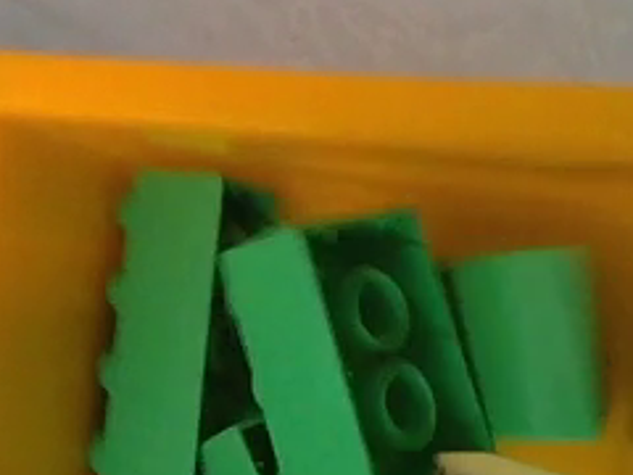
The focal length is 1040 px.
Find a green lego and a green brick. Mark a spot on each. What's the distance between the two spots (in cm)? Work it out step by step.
Green lego: pixel (344, 323), depth ≈ 16.4 cm
Green brick: pixel (526, 304), depth ≈ 15.9 cm
Gap across the image ≈ 2.7 cm
Depth gap = 16.4 − 15.9 = 0.5 cm
Distance = √(gap across the image² + depth gap²) = √(2.7² + 0.5²) = 2.7 cm
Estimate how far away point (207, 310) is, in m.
0.193
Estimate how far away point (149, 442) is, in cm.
19.4
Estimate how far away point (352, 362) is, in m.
0.163
